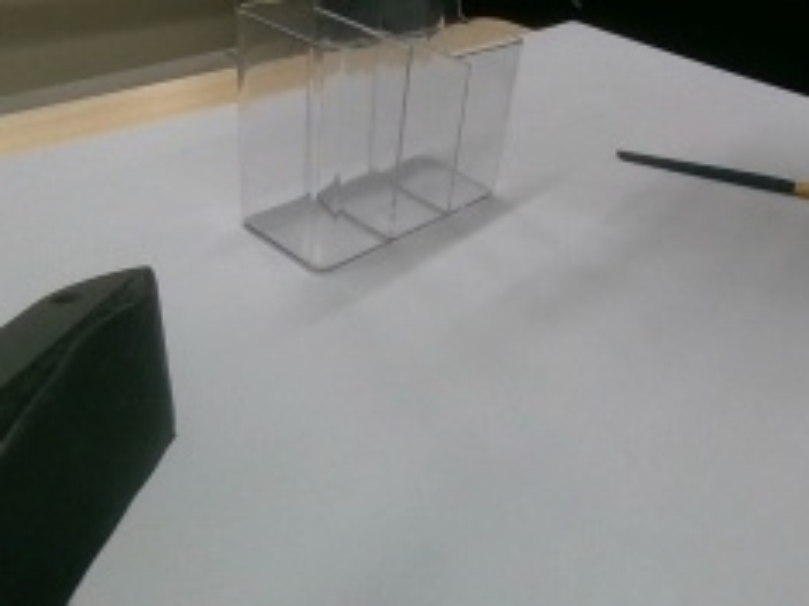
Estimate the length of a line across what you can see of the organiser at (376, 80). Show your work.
Real size ≈ 13.0 cm
Edges: (238, 133), (506, 118)
Apparent size = √((506 − 238)² + (133 − 118)²) = 268 px
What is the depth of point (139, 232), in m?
0.334
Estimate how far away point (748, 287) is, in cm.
35.8
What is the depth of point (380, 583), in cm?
20.3
